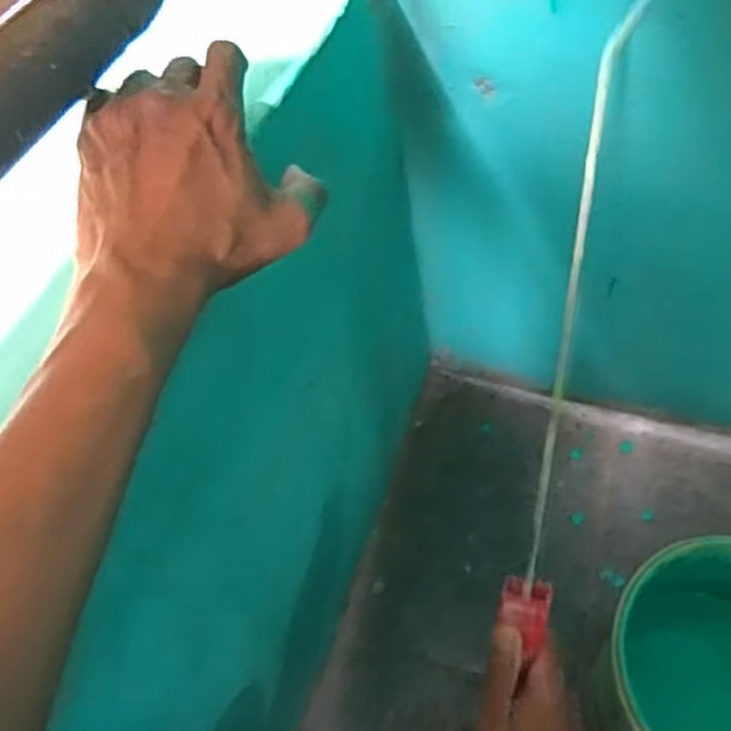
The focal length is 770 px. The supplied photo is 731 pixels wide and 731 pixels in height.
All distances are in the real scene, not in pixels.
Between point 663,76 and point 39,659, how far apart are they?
48.4cm

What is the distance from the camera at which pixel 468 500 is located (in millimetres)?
853

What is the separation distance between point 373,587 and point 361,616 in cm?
3.0

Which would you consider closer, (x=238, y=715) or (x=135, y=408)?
(x=135, y=408)

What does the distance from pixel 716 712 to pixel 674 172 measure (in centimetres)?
49.8

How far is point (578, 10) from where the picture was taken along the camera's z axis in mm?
484

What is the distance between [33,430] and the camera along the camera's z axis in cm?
28.9

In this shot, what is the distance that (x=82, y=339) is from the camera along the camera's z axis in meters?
0.318

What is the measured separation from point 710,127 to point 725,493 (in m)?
0.450

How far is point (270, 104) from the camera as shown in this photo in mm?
438

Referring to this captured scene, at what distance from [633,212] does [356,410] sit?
29.9 cm

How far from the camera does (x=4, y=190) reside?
1.143ft

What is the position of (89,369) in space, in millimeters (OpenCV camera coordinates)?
(-92, 0, 306)

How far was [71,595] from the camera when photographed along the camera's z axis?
0.922 ft

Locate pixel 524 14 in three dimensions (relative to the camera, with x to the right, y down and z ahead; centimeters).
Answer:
(11.3, -24.6, 50.7)

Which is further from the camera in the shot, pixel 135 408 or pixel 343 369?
pixel 343 369

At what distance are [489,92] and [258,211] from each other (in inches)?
11.12

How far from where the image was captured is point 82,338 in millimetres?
318

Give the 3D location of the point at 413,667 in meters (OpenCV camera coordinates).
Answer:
(0.057, 0.285, 0.764)

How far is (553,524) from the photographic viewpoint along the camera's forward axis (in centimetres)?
82.6
